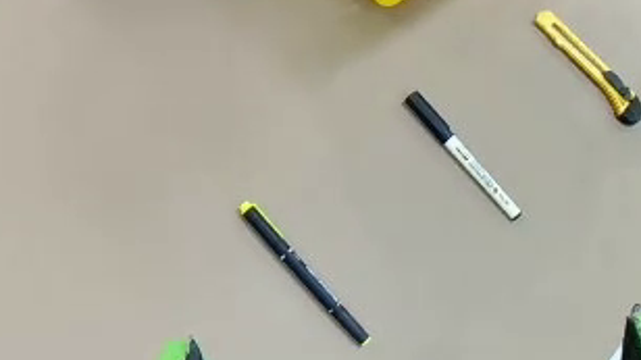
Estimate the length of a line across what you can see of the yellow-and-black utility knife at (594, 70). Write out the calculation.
Physical size ≈ 14.5 cm
Edges: (543, 11), (638, 121)
Size in the image = √((638 − 543)² + (121 − 11)²) = 145 px
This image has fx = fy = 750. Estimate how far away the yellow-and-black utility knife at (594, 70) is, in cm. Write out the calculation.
Depth = focal length × physical size / size in the image = 750 × 14.5 / 145 = 75.0 cm
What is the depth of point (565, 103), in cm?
69.9
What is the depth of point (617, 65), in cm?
74.9
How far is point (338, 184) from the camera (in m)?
0.58
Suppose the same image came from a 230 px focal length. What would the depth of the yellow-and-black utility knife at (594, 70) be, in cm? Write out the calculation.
Depth = focal length × physical size / size in the image = 230 × 14.5 / 145 = 23.0 cm
